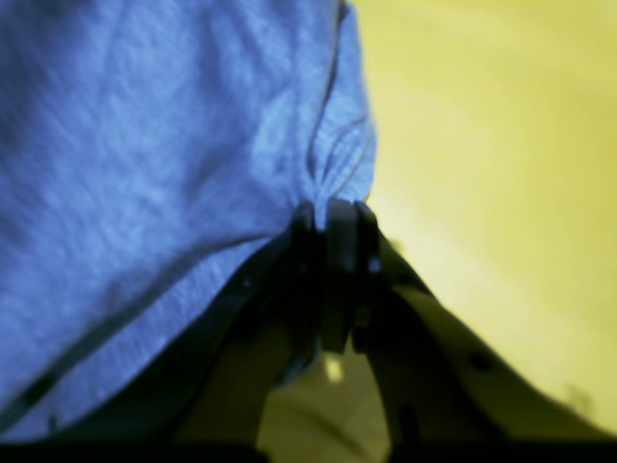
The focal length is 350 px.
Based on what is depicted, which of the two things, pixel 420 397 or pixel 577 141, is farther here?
pixel 577 141

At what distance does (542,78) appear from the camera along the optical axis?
12.6 cm

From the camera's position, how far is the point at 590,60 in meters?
0.125

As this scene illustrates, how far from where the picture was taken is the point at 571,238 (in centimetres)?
12.2

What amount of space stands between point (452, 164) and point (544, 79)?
4.7cm

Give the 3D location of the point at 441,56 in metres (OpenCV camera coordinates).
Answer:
(0.051, -0.067, 0.132)

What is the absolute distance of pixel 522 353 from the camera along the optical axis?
121 mm

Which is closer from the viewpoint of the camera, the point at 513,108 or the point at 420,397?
the point at 420,397

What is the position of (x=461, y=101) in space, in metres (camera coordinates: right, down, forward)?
(0.058, -0.049, 0.130)

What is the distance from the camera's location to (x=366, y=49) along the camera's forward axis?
0.136 metres

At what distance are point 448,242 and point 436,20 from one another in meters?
0.086

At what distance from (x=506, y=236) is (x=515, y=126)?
0.042 metres

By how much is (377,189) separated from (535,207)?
0.190ft

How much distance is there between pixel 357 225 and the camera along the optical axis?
3.77 inches

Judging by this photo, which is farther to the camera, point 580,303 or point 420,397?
point 580,303

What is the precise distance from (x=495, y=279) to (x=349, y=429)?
0.076 metres

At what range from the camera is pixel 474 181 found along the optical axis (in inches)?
5.01

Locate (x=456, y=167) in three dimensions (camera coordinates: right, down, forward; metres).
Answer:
(0.056, -0.024, 0.129)

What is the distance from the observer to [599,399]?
0.119 m

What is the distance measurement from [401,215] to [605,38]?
0.335ft

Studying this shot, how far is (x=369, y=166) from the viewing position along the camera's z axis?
128 mm
